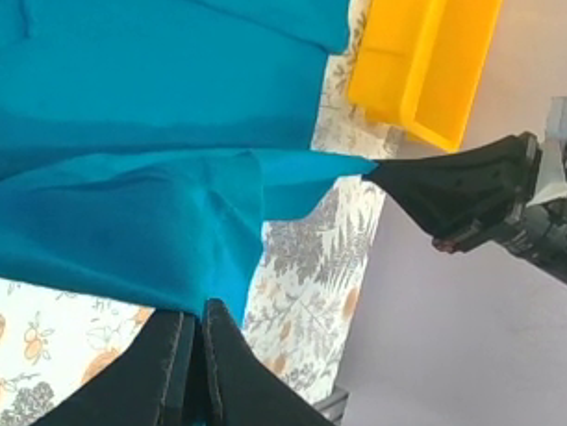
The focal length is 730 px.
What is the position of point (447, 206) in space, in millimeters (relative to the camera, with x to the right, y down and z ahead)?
(130, -5, 603)

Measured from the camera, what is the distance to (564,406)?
0.854 meters

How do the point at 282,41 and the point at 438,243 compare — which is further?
the point at 438,243

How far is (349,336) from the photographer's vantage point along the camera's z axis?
949 mm

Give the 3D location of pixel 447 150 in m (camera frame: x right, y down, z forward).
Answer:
(0.183, -0.070, 0.850)

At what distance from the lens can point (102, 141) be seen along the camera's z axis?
40.5cm

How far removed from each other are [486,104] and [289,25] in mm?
409

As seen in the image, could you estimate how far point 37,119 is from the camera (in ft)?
1.172

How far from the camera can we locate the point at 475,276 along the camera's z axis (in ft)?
2.916

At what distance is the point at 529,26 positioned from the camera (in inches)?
34.51

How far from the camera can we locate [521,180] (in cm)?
55.7

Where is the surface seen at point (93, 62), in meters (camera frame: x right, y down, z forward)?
(-0.102, -0.081, 0.382)

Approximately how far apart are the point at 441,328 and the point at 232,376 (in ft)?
2.754

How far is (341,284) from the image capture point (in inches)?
33.27

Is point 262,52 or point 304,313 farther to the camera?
point 304,313

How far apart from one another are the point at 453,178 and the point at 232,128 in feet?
0.594

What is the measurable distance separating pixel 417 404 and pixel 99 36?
2.269 feet

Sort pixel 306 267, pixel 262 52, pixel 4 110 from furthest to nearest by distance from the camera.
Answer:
1. pixel 306 267
2. pixel 262 52
3. pixel 4 110

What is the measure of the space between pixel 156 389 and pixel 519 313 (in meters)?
0.837

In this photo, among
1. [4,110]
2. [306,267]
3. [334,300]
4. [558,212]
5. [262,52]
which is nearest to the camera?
[4,110]

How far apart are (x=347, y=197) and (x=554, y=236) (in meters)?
0.246

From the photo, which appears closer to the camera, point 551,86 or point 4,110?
point 4,110

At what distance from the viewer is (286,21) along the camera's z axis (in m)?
0.552
